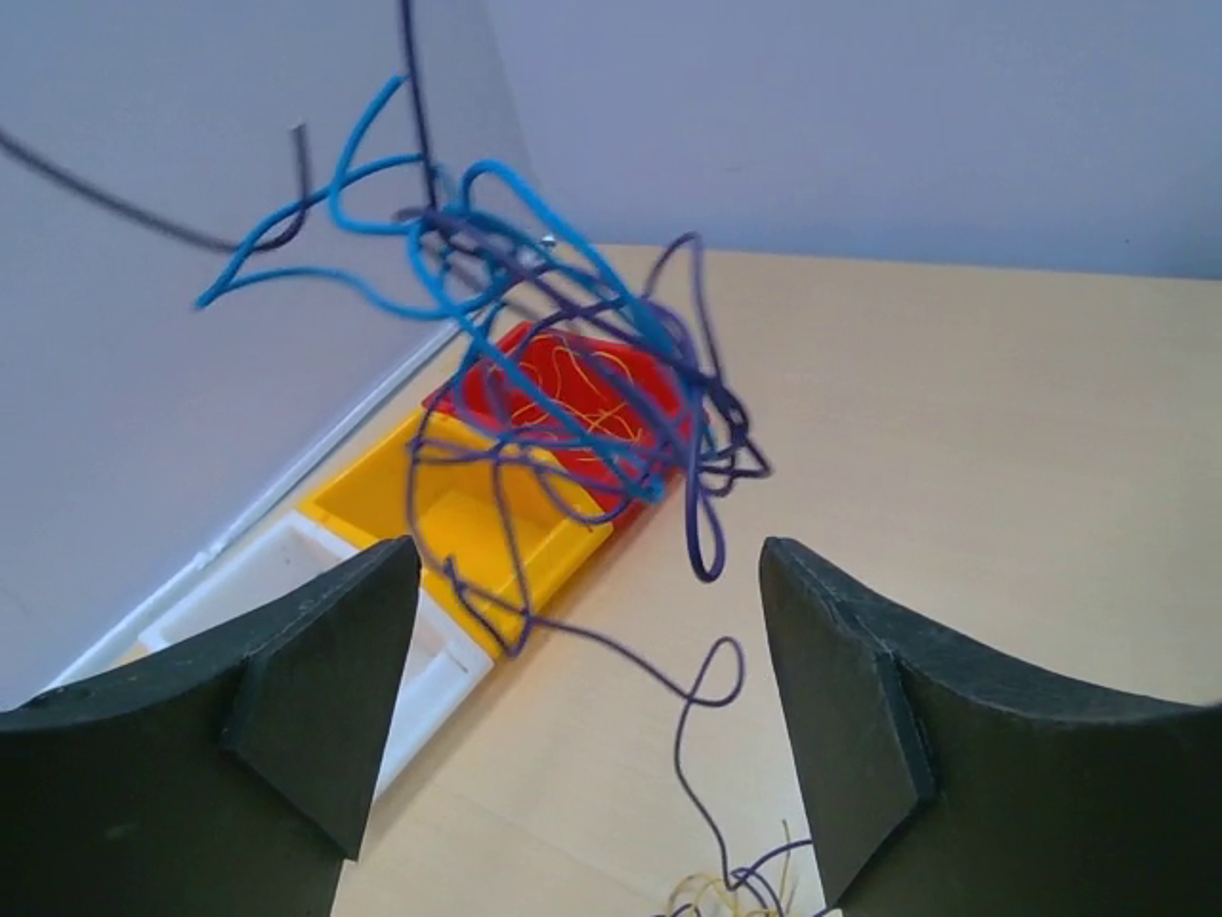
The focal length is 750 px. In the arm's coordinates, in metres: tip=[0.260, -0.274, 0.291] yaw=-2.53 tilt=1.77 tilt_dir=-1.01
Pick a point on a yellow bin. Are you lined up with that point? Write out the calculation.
Yellow bin: pixel (358, 505)
Spot straight below the gripper: below the image
Gap right in the image ~ -0.234 m
Gap up in the image ~ 0.295 m
Image right, in the arm's axes = (cos(yaw), sin(yaw)) = (cos(-2.53), sin(-2.53)) = (-0.819, -0.574)
Image up, in the arm's axes = (-sin(yaw), cos(yaw)) = (0.574, -0.819)
Move = gap right * image right + gap up * image up = -0.234 * (-0.819, -0.574) + 0.295 * (0.574, -0.819) = (0.361, -0.107) m
New position = tip + move = (0.260, -0.274) + (0.361, -0.107) = (0.621, -0.381) m
Distance to move = sqrt(0.361**2 + (-0.107)**2) = 0.377 m
Lined up (within 0.02 m)? 0.377 >= 0.02, so no
